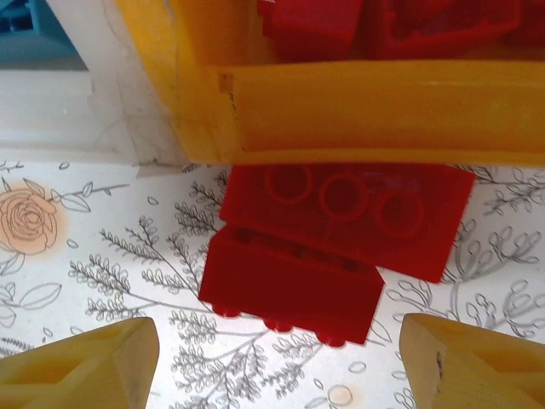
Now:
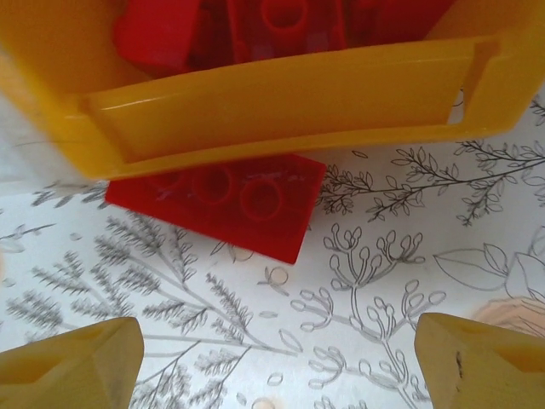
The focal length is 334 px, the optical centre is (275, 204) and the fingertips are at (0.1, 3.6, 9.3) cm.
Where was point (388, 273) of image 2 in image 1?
[496, 271]
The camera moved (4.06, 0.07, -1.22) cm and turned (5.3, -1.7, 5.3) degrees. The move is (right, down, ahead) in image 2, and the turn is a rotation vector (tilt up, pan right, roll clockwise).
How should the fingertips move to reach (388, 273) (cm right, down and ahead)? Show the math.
Match in image 1: (496, 271)
Lens distortion: small
With the camera's turn undone = (496, 271) rotated by (-5.3, 1.7, -5.3) degrees = (522, 283)
Shift in x = 522 - 388 = 134 px
Pixels from centre = 522 - 275 = 247 px
Depth = (focal length × move right - pixels from centre × move ahead) / shift = (334 × 4.06 - 247 × (-1.22)) / 134 = (1356.04 - (-301.34)) / 134 = 1657.38 / 134 = 12.4 cm
Right of the camera = (x - centre x) × depth / focal length = (388 - 275) × 12.4 / 334 = 4.2 cm
Down from the camera = (y - centre y) × depth / focal length = (273 - 204) × 12.4 / 334 = 2.6 cm
Offset = (right, down, depth) - fingertips = (4.2, 2.6, 12.4) - (0.1, 3.6, 9.3) = (4.1, -1.0, 3.1) cm
Between the fingers? no
